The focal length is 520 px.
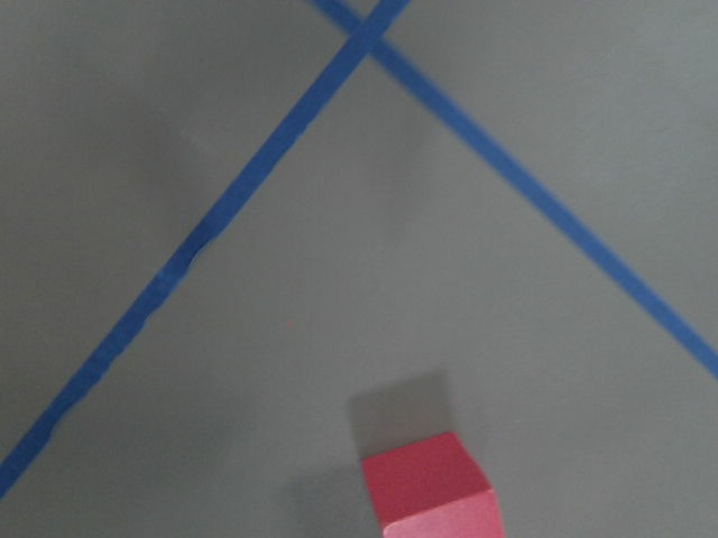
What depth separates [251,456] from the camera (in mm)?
252

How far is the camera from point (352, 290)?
0.811 ft

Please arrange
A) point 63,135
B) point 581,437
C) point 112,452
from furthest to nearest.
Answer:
point 581,437 > point 112,452 > point 63,135

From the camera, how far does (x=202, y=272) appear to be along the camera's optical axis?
0.234m

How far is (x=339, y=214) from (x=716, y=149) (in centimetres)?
19.8

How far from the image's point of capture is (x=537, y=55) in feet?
0.798

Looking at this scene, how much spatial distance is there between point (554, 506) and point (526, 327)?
106mm

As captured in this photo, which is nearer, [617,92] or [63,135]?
[63,135]

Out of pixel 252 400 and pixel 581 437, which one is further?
pixel 581 437

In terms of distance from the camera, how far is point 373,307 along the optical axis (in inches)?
9.84

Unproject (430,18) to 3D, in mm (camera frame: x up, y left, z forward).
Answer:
(113, -32, 233)

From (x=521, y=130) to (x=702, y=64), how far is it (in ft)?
0.332

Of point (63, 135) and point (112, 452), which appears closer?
point (63, 135)

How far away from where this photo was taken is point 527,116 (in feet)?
0.810

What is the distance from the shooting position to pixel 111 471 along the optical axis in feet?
0.794

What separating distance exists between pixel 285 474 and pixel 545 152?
202 millimetres

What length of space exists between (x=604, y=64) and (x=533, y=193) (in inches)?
2.74

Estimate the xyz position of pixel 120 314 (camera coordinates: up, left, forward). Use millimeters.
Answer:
(-19, 106, 232)

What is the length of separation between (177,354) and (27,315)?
2.57 inches

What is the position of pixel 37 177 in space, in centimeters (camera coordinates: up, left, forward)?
(3.9, 13.5, 21.8)

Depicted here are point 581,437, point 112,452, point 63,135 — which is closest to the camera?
point 63,135

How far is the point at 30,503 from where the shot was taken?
0.238 meters

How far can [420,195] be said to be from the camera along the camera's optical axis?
0.245 m
